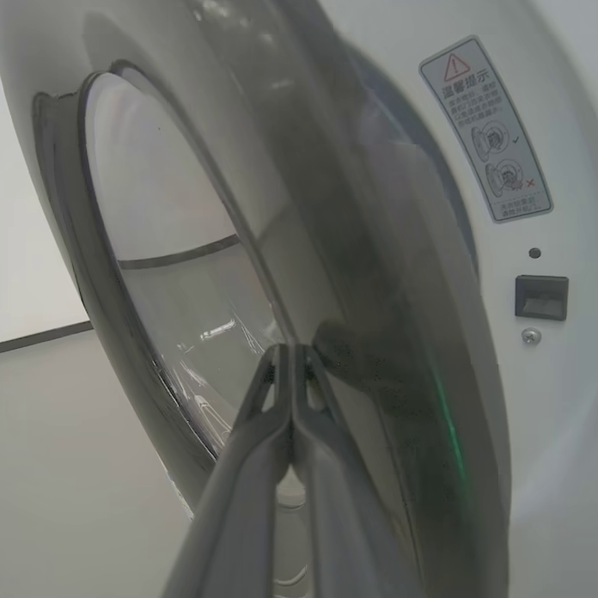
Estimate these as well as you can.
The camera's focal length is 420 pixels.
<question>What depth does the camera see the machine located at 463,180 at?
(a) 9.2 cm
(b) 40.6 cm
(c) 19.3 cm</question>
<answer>c</answer>
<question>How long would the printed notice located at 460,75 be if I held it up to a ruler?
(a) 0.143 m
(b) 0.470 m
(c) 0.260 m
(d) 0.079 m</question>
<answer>d</answer>
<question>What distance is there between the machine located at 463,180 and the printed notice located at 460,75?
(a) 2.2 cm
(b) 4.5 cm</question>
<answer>b</answer>
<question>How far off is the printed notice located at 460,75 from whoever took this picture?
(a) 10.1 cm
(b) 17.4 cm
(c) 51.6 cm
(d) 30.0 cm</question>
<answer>b</answer>
